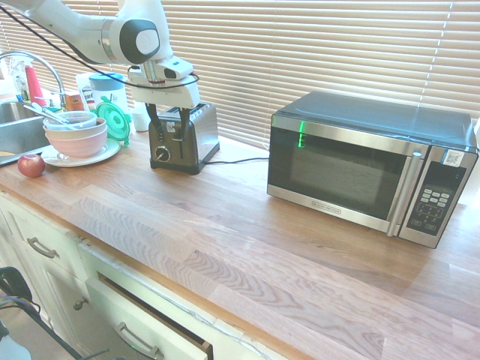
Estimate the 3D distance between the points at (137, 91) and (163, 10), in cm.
21.8
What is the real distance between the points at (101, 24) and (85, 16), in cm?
5.7
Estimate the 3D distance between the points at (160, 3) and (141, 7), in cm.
5.5
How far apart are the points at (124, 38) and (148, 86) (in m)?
0.196
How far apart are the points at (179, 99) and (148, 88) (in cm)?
9.6
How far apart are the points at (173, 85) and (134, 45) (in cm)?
15.7
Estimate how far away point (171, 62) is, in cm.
70.9
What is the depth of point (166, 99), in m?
0.771
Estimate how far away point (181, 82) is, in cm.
71.0
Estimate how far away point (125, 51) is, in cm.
59.3
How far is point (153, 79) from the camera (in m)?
0.735
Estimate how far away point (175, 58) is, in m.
0.730
